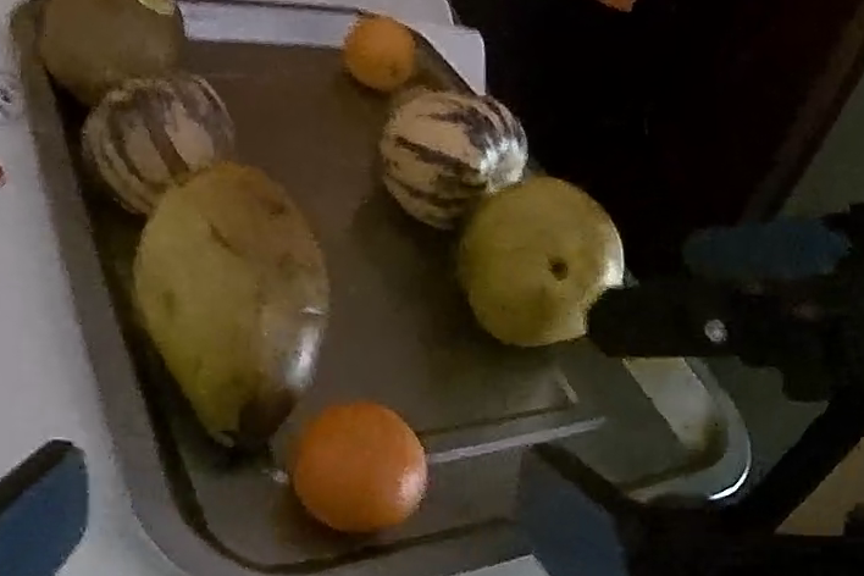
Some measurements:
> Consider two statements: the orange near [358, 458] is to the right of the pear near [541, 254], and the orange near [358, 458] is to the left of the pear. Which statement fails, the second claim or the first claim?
the first claim
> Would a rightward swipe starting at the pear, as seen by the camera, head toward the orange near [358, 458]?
no
